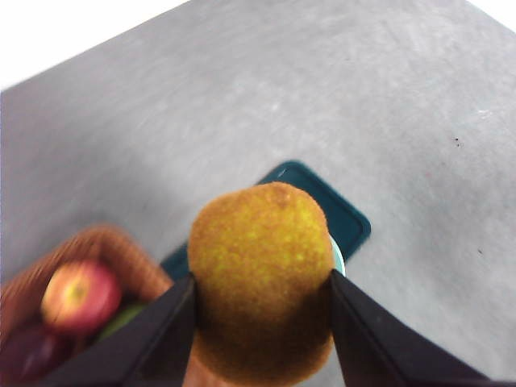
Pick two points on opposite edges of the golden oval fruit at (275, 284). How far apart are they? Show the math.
True size ≈ 4.0 cm
Edge pixels: (197, 284), (323, 284)
Apparent size = 323 − 197 = 126 px
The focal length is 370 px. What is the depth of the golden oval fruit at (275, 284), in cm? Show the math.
Distance = focal length × true size / apparent size = 370 × 4.0 / 126 = 11.7 cm
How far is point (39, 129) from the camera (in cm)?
52.1
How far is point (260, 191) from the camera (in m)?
0.127
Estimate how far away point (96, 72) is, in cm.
58.1
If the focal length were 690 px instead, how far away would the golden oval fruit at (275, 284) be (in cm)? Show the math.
Distance = focal length × true size / apparent size = 690 × 4.0 / 126 = 21.9 cm
